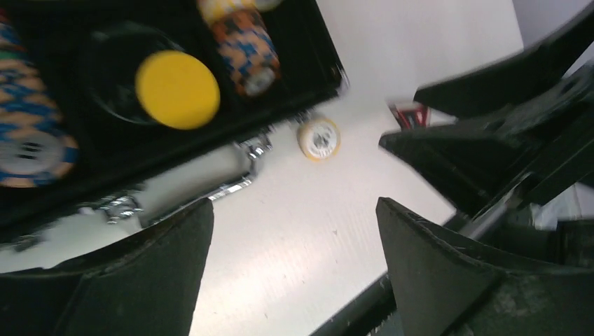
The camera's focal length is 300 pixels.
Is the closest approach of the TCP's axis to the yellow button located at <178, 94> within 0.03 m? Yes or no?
No.
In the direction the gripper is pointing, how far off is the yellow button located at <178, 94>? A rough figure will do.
About 8 cm.
